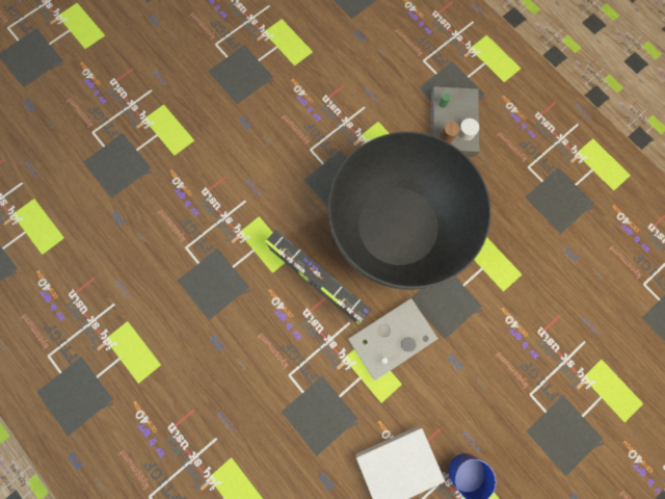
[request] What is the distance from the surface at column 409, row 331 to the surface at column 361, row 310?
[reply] 11.0 cm
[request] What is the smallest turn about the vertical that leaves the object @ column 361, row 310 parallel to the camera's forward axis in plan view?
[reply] 54°
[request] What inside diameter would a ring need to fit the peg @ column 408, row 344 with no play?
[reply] 2.5 cm
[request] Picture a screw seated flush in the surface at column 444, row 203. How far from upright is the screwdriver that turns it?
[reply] 46°
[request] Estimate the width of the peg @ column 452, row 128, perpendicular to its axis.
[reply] 2.7 cm
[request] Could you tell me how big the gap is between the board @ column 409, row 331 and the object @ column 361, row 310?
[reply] 1.1 cm
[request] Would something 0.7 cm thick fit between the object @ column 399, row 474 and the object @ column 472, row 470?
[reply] yes
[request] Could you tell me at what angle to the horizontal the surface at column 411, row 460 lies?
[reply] 0°
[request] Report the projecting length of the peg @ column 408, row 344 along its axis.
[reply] 0.6 cm
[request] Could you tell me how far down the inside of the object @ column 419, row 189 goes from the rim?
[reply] 11.6 cm
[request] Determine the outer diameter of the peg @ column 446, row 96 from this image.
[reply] 1.5 cm
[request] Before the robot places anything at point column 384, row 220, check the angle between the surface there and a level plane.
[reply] 0°
